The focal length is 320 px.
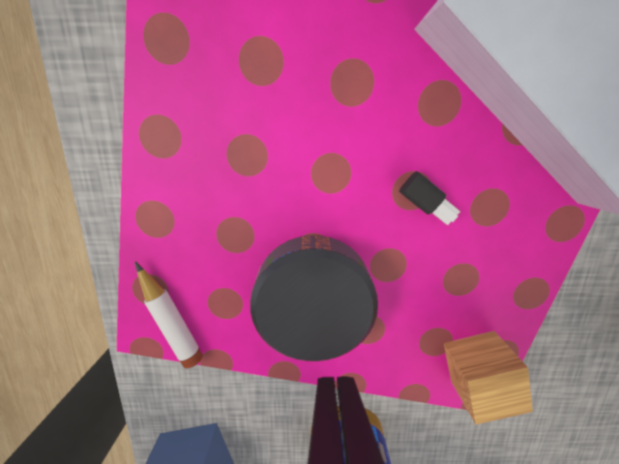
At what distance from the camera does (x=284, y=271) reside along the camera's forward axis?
0.643 feet

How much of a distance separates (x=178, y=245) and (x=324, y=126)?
0.433 ft

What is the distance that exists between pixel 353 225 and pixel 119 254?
0.561ft

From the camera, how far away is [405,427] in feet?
0.932

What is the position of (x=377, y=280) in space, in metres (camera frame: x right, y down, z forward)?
(0.051, 0.037, 0.237)

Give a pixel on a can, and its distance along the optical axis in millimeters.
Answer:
(313, 299), 202 millimeters

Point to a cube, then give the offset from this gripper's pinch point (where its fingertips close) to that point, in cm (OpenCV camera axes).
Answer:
[488, 377], offset (11.1, 3.3, 7.6)

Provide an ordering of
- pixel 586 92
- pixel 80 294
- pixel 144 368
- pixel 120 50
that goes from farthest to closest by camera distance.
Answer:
pixel 80 294, pixel 144 368, pixel 120 50, pixel 586 92

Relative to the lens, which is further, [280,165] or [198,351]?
[198,351]

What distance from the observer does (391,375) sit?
0.868 ft

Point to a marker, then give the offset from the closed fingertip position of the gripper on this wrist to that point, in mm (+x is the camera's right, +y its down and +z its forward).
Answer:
(169, 320), offset (-113, -2, 91)

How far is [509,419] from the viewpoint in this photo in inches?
11.08

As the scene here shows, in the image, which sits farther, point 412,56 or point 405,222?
point 405,222

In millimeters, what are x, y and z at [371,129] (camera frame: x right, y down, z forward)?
(40, -66, 204)

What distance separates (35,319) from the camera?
1.216m

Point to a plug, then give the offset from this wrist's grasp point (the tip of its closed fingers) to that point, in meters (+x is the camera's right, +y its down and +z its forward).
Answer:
(428, 197), offset (0.066, -0.089, 0.067)

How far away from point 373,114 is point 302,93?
47mm

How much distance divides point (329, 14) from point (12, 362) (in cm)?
175.9

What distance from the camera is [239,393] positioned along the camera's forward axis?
0.891 feet

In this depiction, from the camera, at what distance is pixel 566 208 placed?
220 millimetres

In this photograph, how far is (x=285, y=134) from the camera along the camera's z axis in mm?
204
